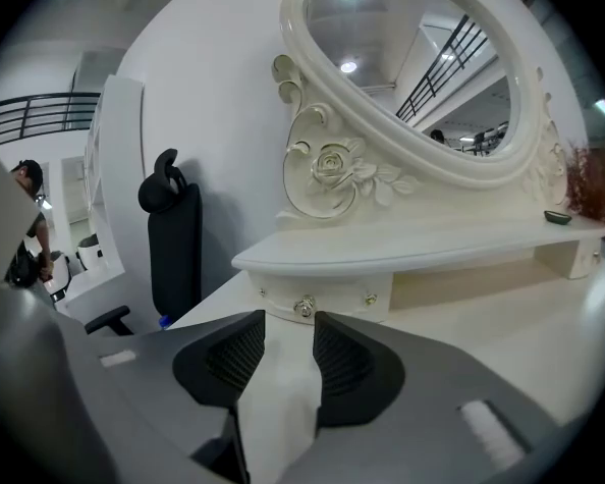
Depth of the surface at x=383, y=207 minus depth of the surface at x=409, y=331? -> Approximately 0.080 metres.
The surface at x=351, y=278 is how far from the camera? -> Approximately 0.141 metres.
Can you tell if the surface at x=378, y=124 is more than 0.074 metres away from the camera? True or false? -> True.
Find the depth of the surface at x=350, y=239. -> Approximately 0.182 metres.
Pick the nearer of the surface at x=361, y=282 and the surface at x=190, y=180. -> The surface at x=361, y=282.
Compute the norm of the vector from the surface at x=351, y=278 to the surface at x=361, y=282. -> Approximately 0.010 metres.
